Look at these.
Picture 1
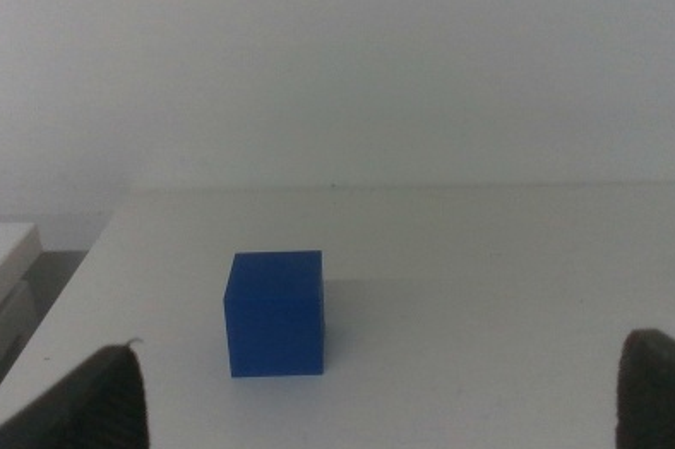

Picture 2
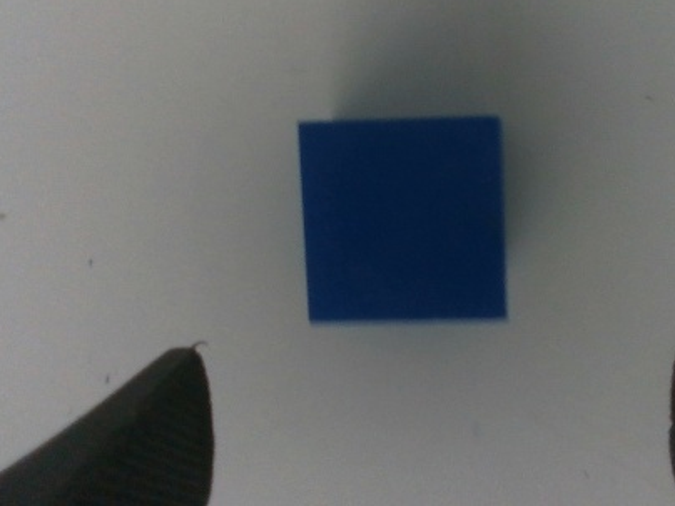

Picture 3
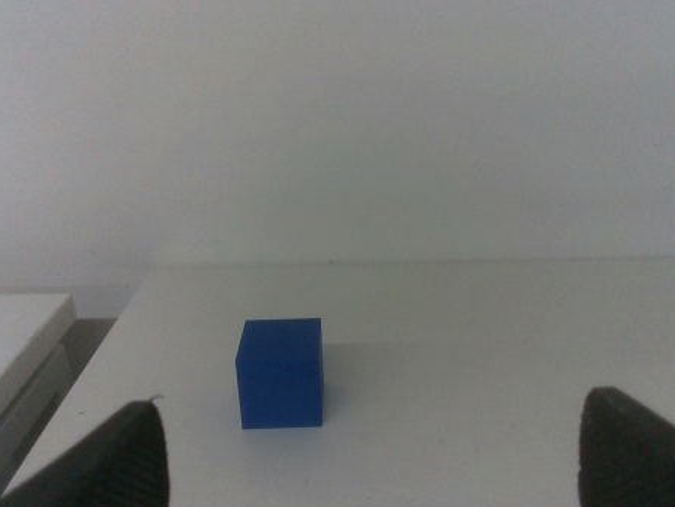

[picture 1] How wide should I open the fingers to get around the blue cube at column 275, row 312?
5.2 cm

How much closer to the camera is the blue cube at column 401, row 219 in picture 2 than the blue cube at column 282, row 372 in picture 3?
22.0 cm

